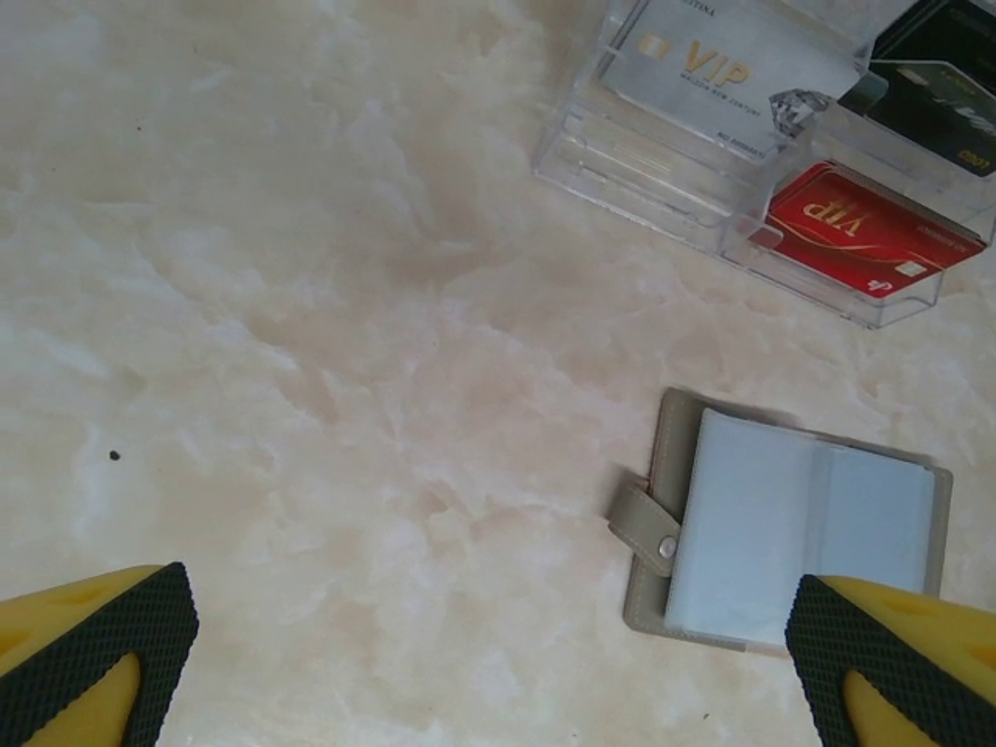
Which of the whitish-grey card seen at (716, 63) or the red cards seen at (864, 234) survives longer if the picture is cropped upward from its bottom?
the whitish-grey card

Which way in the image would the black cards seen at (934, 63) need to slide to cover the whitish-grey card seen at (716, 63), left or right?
left

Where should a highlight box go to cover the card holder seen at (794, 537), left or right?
right

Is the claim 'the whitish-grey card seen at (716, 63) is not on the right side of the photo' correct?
no

